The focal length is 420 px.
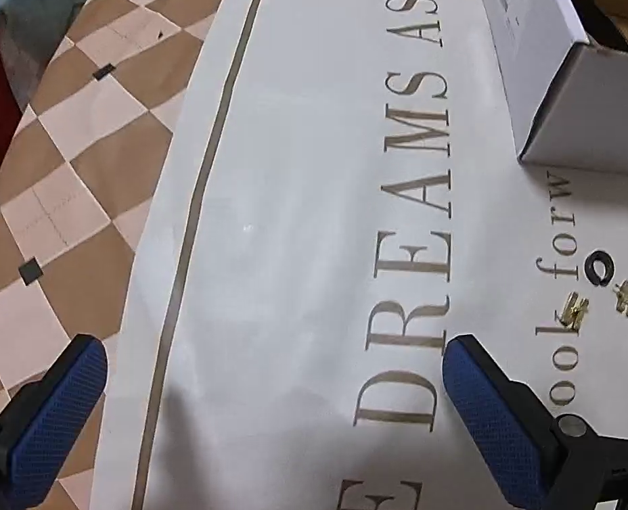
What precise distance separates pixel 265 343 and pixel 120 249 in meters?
0.075

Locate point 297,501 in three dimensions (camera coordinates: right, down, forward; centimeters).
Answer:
(-0.4, 8.7, 12.7)

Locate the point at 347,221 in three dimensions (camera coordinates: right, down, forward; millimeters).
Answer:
(13, -13, 157)

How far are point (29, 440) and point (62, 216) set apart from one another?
137 mm

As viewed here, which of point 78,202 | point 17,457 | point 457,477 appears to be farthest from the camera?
point 78,202

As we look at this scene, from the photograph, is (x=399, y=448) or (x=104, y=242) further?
(x=104, y=242)

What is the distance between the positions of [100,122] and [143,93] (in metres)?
0.028

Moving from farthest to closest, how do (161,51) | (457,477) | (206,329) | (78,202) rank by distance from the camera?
(161,51), (78,202), (206,329), (457,477)

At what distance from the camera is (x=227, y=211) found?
0.537 feet

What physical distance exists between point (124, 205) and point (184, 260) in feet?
0.138

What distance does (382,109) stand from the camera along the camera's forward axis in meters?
0.170

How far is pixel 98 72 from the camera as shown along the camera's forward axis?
20.1 centimetres

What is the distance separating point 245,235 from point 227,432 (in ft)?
0.246

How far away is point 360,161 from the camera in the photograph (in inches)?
6.45

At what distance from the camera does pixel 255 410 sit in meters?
0.139

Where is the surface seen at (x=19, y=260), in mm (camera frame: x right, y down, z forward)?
(-144, 6, 168)

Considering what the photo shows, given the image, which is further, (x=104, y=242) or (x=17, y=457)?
(x=104, y=242)

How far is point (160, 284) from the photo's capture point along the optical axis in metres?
0.157

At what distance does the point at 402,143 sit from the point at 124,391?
0.491ft

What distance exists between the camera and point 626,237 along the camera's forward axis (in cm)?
14.0

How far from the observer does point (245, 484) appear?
0.131 m

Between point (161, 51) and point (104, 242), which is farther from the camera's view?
point (161, 51)

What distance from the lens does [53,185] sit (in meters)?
0.180
